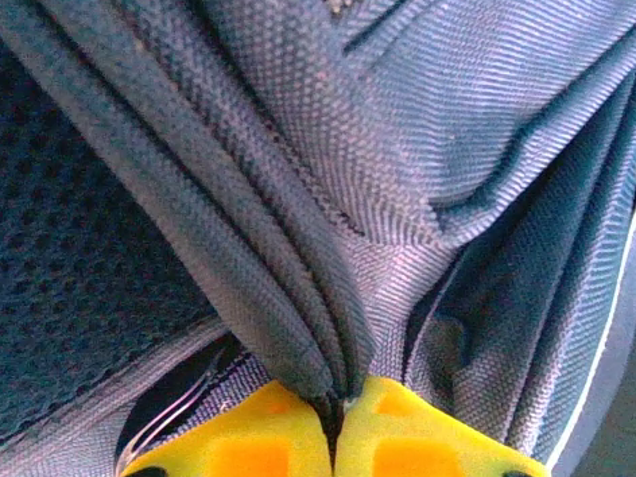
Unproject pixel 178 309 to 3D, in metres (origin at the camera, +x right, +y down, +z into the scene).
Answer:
(-0.027, 0.013, 0.101)

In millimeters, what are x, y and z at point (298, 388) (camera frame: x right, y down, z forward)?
(-3, 22, 79)

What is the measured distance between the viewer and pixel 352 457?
65mm

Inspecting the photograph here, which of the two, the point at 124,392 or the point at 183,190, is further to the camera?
the point at 124,392

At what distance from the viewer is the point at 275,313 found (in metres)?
0.072

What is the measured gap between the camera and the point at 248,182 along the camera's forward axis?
0.066m

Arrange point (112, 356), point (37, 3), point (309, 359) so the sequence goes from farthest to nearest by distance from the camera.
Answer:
point (112, 356), point (309, 359), point (37, 3)

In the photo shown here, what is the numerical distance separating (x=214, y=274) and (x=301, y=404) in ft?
0.085

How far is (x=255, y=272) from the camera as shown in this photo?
6.9 cm

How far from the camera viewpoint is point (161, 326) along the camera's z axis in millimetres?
101

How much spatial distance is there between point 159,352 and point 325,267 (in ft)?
0.151

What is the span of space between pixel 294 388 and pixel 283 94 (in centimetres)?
4.4

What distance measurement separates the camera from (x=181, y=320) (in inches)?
4.00

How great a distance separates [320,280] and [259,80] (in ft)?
0.093

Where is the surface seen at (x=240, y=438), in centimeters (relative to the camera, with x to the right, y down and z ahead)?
(-1.0, 2.7, 7.2)

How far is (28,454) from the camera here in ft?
0.306

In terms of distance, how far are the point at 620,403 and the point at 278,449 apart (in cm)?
70.7

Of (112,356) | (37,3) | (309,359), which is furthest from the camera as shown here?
(112,356)

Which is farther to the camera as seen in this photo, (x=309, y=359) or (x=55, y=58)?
(x=309, y=359)

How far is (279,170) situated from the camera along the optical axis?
6.6 cm

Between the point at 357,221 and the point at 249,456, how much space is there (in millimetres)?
36

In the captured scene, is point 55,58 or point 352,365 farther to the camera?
point 352,365

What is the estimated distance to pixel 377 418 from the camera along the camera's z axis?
0.076 metres
